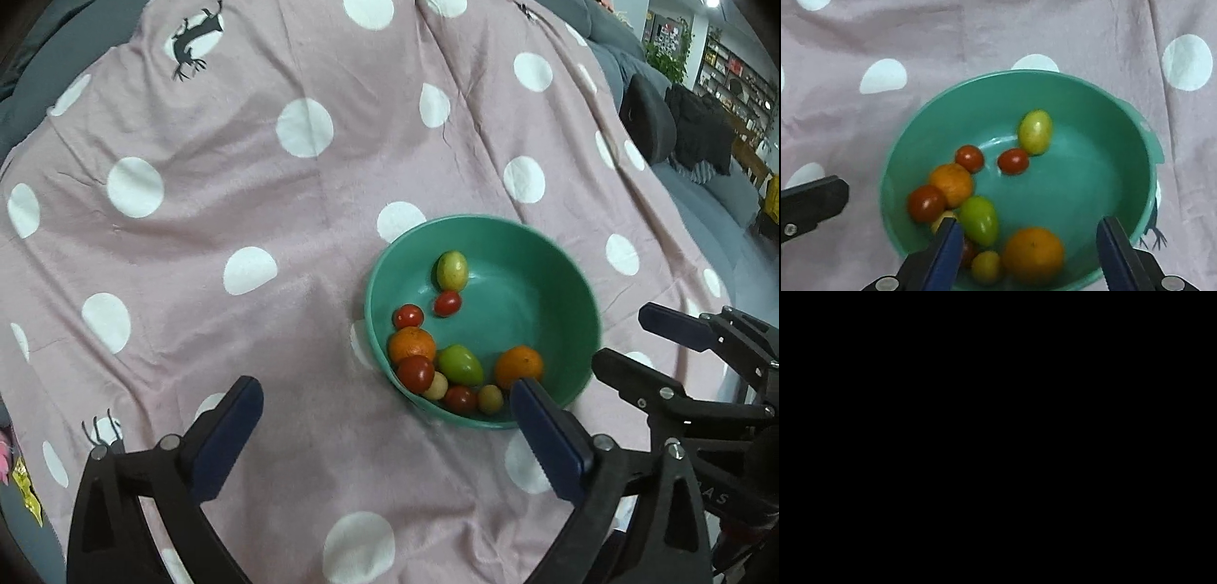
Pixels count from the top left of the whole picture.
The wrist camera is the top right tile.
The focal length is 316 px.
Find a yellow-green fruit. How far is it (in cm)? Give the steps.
Location: (1034, 130)
Opposite edges: (1035, 109), (1035, 155)
Span in pixels = 155 - 109 = 46 px
Actual span ~ 4.4 cm
Distance from the camera = focal length * actual span / span in pixels = 316 * 4.4 / 46 = 30.2 cm
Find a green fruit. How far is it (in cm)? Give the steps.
Location: (978, 218)
Opposite edges: (968, 198), (991, 246)
Span in pixels = sqrt((991 - 968)**2 + (246 - 198)**2) = 53 px
Actual span ~ 4.4 cm
Distance from the camera = focal length * actual span / span in pixels = 316 * 4.4 / 53 = 26.2 cm
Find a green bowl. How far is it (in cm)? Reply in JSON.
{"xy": [1100, 109], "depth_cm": 27.1}
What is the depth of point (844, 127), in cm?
35.3
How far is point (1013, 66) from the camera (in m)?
0.408
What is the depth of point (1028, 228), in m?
0.233
